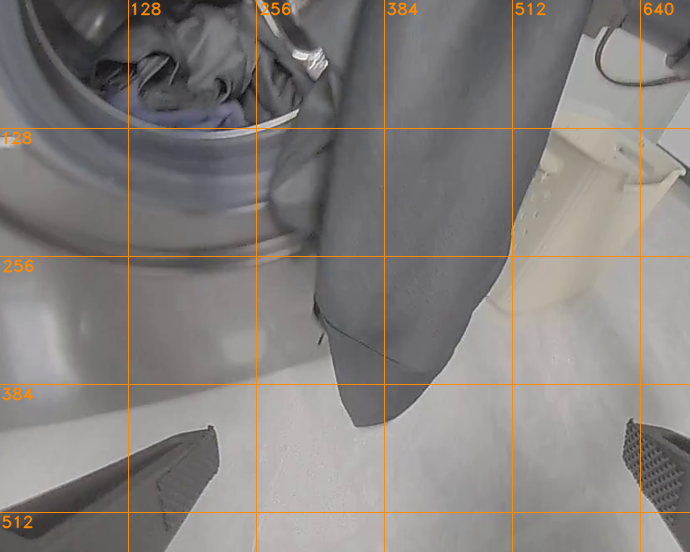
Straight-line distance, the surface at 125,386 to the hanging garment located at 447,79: 44.9 cm.
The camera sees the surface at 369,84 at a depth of 19.4 cm.
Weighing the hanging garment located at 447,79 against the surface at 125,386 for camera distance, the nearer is the hanging garment located at 447,79.
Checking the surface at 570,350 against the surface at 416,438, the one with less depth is the surface at 416,438.
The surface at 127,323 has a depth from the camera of 38.5 cm.
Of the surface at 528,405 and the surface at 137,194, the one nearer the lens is the surface at 137,194.
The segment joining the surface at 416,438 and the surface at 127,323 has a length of 39.3 cm.
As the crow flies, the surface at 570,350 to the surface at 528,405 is 18.5 cm.
